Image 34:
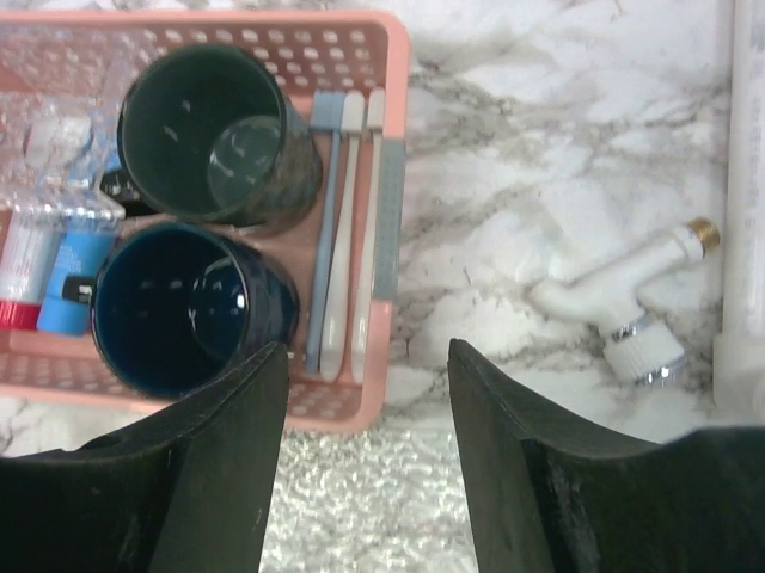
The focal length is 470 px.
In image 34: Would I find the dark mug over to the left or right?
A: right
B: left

B: left

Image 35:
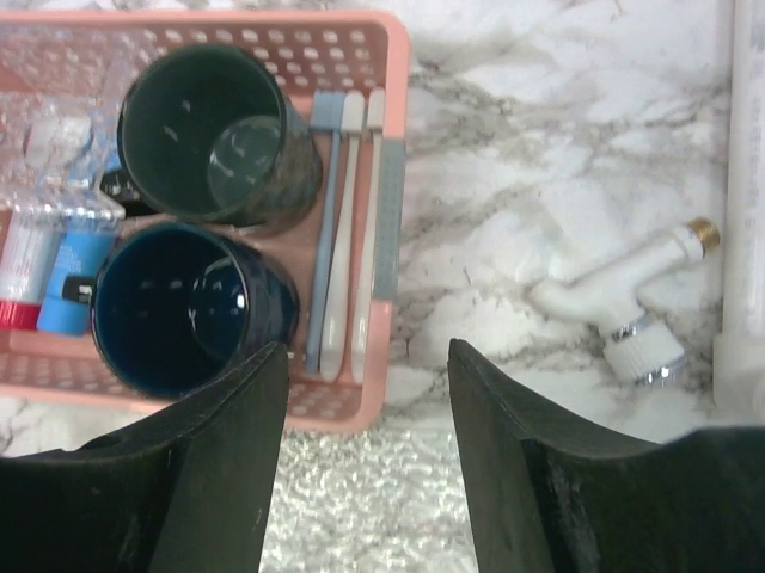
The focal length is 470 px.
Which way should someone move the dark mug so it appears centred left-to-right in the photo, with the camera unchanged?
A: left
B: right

B: right

